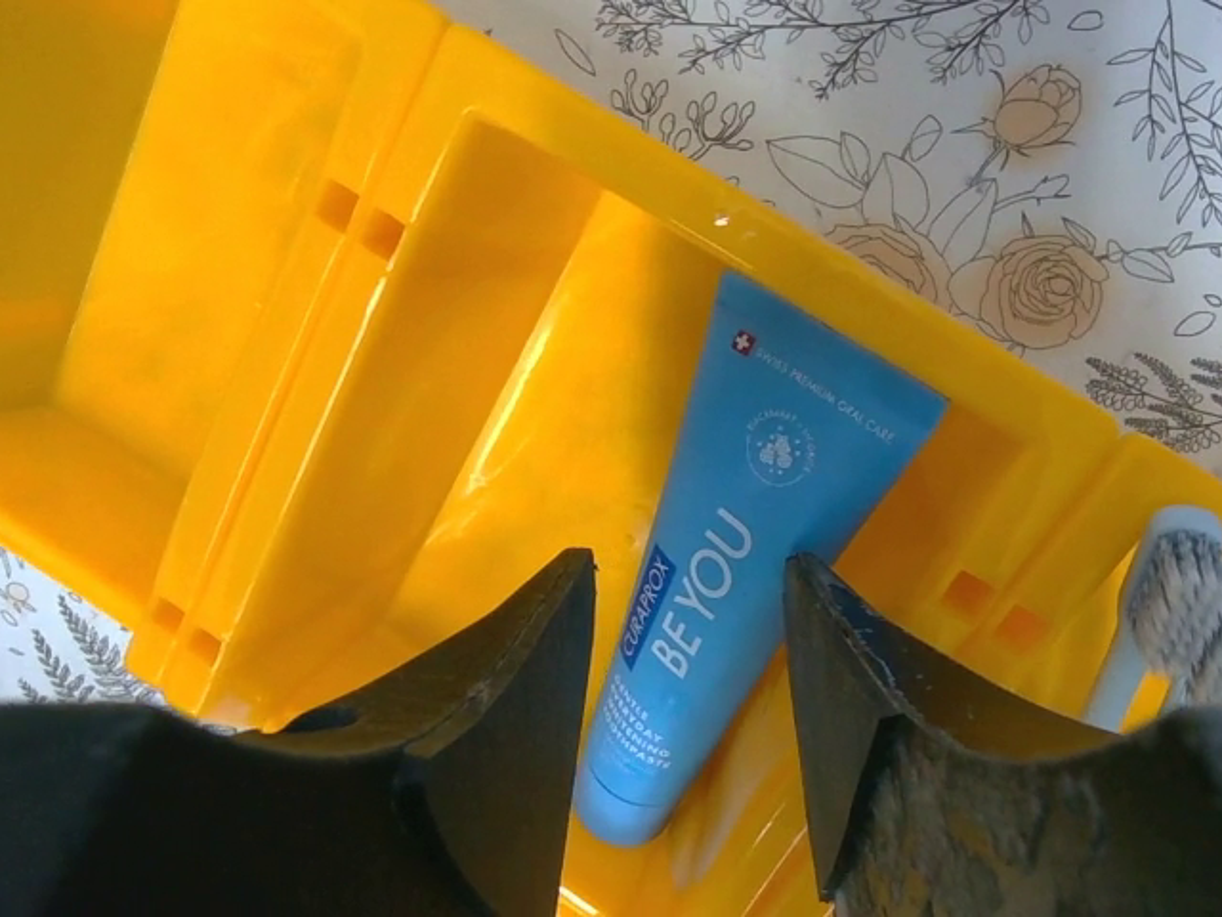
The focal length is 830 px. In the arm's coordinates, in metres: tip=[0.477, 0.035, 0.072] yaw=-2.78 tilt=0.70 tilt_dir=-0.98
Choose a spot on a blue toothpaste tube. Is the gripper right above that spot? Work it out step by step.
Blue toothpaste tube: at (810, 419)
Spot straight below the gripper: (693, 558)
Gap right in the picture ≈ 0.022 m
Gap up in the picture ≈ 0.028 m
Picture right, in the arm's axes = (cos(yaw), sin(yaw)) = (cos(-2.78), sin(-2.78)) = (-0.935, -0.354)
Picture up, in the arm's axes = (-sin(yaw), cos(yaw)) = (0.354, -0.935)
Move = gap right × picture right + gap up × picture up = 0.022 × (-0.935, -0.354) + 0.028 × (0.354, -0.935) = (-0.011, -0.034) m
Goal = tip + move = (0.477, 0.035) + (-0.011, -0.034) = (0.466, 0.001) m
Distance to move = √((-0.011)² + (-0.034)²) = 0.036 m
Lined up (within 0.02 m)? 0.036 ≥ 0.02, so no
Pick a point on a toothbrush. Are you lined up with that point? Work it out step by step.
Toothbrush: at (1175, 587)
Spot straight below the gripper: (693, 558)
Gap right in the picture ≈ 0.076 m
Gap up in the picture ≈ 0.006 m (as if seen from straight overhead; perspective puts the point's pixel below the landing spot)
Picture right, in the arm's axes = (cos(yaw), sin(yaw)) = (cos(-2.78), sin(-2.78)) = (-0.935, -0.354)
Picture up, in the arm's axes = (-sin(yaw), cos(yaw)) = (0.354, -0.935)
Move = gap right × picture right + gap up × picture up = 0.076 × (-0.935, -0.354) + 0.006 × (0.354, -0.935) = (-0.069, -0.033) m
Goal = tip + move = (0.477, 0.035) + (-0.069, -0.033) = (0.408, 0.002) m
Distance to move = √((-0.069)² + (-0.033)²) = 0.076 m
Lined up (within 0.02 m)? 0.076 ≥ 0.02, so no
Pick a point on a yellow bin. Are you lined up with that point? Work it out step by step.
Yellow bin: at (298, 272)
Spot straight below the gripper: (693, 558)
Gap right in the picture ≈ -0.063 m
Gap up in the picture ≈ 0.053 m
Picture right, in the arm's axes = (cos(yaw), sin(yaw)) = (cos(-2.78), sin(-2.78)) = (-0.935, -0.354)
Picture up, in the arm's axes = (-sin(yaw), cos(yaw)) = (0.354, -0.935)
Move = gap right × picture right + gap up × picture up = -0.063 × (-0.935, -0.354) + 0.053 × (0.354, -0.935) = (0.078, -0.027) m
Goal = tip + move = (0.477, 0.035) + (0.078, -0.027) = (0.555, 0.008) m
Distance to move = √(0.078² + (-0.027)²) = 0.083 m
Lined up (within 0.02 m)? 0.083 ≥ 0.02, so no
